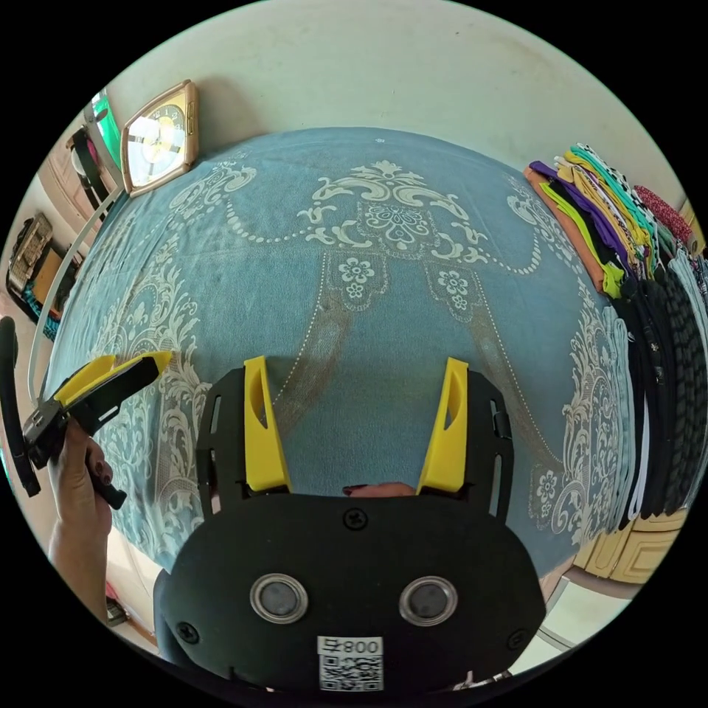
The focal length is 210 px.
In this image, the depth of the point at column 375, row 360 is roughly 0.231 m.
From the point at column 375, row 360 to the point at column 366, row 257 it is 0.153 m.
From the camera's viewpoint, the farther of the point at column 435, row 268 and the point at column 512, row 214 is the point at column 512, row 214.
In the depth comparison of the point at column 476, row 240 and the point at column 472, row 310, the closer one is the point at column 472, row 310.
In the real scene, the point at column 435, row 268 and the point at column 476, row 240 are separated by 0.134 m, point to point.
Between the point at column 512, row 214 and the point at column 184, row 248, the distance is 0.729 m.
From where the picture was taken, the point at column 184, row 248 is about 0.286 m away.
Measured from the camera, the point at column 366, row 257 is 0.273 m away.
